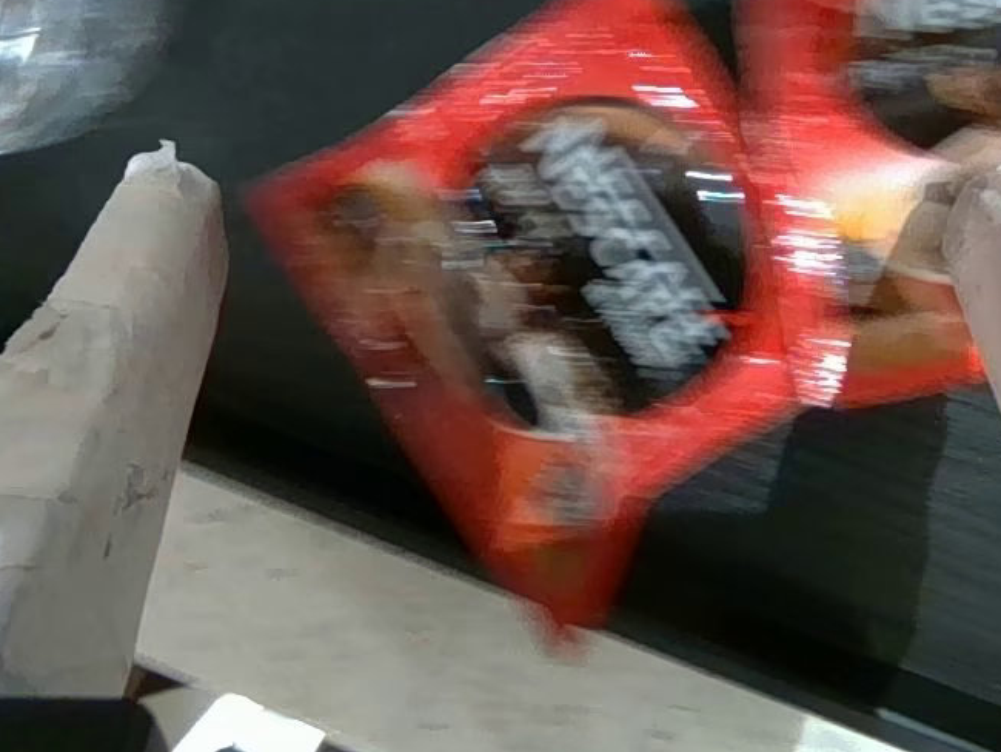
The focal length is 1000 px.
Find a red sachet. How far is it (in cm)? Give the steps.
Pixel: (521, 244)
Edge pixels: (443, 76), (699, 467)
Span in the image = √((699 − 443)² + (467 − 76)²) = 467 px
Actual span ≈ 6.0 cm
Depth = focal length × actual span ÷ span in the image = 1000 × 6.0 ÷ 467 = 12.8 cm
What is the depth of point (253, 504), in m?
0.144
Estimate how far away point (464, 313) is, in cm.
12.9
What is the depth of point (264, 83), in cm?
13.1
